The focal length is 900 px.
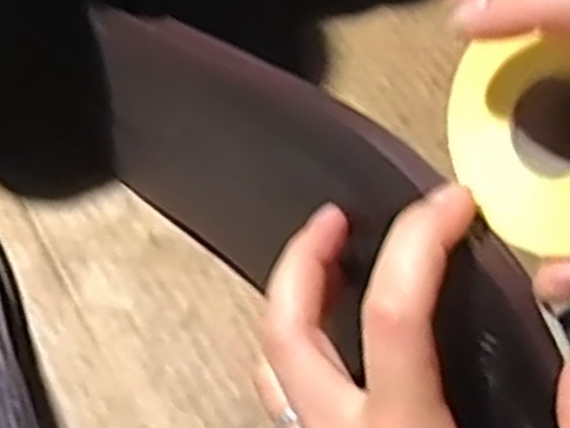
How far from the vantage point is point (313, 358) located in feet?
0.86

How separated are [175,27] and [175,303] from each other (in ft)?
0.39

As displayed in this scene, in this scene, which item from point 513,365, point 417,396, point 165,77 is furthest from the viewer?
point 165,77

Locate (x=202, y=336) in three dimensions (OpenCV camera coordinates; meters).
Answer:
(-0.036, 0.053, 0.389)

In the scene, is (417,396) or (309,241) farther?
(309,241)

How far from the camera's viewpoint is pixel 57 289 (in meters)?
0.40

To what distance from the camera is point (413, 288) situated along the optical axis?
0.768 feet

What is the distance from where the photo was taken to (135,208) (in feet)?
1.37

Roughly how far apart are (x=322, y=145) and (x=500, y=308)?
0.08m

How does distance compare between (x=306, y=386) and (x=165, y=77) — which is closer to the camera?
(x=306, y=386)

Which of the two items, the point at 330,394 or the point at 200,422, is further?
the point at 200,422

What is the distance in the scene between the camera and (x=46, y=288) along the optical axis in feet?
1.32

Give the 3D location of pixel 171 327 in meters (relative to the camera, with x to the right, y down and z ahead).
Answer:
(-0.049, 0.049, 0.390)

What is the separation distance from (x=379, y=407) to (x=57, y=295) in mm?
207

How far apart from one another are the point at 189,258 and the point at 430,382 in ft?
0.63

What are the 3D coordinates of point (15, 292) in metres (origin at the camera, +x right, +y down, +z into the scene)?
(-0.120, 0.035, 0.404)

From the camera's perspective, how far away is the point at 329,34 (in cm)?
45.2

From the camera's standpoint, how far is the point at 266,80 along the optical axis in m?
0.32

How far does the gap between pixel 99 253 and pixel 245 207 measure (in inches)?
3.77

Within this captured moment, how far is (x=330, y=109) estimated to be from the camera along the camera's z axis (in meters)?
0.29

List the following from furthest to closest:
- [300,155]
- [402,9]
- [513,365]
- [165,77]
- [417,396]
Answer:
[402,9] → [165,77] → [300,155] → [513,365] → [417,396]

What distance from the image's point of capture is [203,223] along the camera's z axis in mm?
383

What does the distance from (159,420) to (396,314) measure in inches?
6.95
